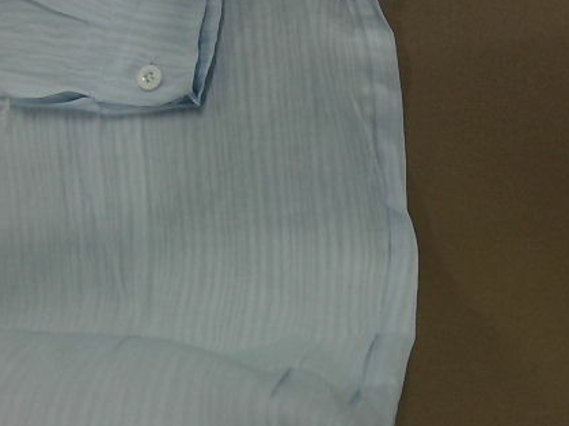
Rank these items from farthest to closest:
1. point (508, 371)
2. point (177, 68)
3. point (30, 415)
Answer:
1. point (177, 68)
2. point (508, 371)
3. point (30, 415)

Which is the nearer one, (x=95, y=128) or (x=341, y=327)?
(x=341, y=327)

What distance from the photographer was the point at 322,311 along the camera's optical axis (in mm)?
295

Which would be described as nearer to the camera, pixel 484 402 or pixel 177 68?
pixel 484 402

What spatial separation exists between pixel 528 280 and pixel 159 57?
0.660ft

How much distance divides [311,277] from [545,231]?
0.349 ft

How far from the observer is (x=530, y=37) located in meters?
0.268

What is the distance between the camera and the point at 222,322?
306 millimetres

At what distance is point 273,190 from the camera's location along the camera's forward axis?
29.5cm

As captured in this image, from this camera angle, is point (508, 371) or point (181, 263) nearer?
point (508, 371)

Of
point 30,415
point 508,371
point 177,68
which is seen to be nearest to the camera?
point 30,415

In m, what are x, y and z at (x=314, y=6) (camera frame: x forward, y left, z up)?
(0.288, -0.014, 0.096)

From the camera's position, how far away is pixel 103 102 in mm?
315

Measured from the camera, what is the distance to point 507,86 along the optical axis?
27.1 centimetres

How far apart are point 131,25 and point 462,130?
168mm

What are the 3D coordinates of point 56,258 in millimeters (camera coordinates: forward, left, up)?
(325, 115, -23)

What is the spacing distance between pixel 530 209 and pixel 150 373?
0.570ft

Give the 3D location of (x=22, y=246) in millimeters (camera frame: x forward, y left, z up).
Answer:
(330, 134, -17)

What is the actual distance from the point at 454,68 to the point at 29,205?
8.73 inches

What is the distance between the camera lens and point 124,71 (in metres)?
0.311

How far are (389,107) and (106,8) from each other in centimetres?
14.9

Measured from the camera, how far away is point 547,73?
0.267 metres

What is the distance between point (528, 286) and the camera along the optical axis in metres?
0.274
